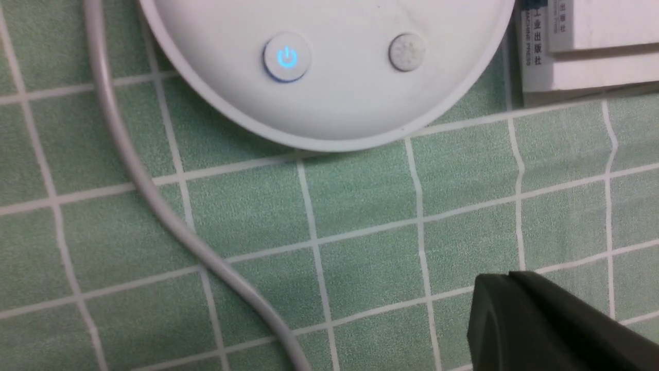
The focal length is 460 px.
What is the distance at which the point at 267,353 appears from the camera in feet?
0.68

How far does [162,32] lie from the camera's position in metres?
0.15

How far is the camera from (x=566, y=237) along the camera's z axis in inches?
8.87

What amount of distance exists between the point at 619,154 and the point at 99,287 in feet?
0.79

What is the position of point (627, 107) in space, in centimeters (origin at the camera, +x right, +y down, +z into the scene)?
(13.8, -3.9, 21.8)

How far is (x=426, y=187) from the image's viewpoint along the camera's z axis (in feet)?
0.68

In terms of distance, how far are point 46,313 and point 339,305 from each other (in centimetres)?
12.0

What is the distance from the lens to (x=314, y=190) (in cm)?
19.7

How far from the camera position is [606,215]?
0.23 meters

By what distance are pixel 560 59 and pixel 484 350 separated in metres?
0.12

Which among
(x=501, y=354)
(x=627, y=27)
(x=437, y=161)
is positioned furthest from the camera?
(x=437, y=161)

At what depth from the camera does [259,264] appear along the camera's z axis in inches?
7.83

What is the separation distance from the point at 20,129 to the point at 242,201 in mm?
86

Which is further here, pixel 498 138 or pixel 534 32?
pixel 498 138

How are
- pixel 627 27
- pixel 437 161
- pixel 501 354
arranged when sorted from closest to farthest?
pixel 501 354, pixel 627 27, pixel 437 161

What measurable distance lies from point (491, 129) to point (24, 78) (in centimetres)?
18.8

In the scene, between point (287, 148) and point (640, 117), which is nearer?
point (287, 148)

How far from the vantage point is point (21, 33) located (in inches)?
6.62

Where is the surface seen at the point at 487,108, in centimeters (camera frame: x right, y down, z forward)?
(6.9, -3.6, 20.6)

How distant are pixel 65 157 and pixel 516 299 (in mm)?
165

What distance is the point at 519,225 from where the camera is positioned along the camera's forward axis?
0.718ft

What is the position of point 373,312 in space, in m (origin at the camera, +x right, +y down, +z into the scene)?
(0.019, 0.055, 0.213)

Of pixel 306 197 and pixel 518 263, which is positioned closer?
pixel 306 197
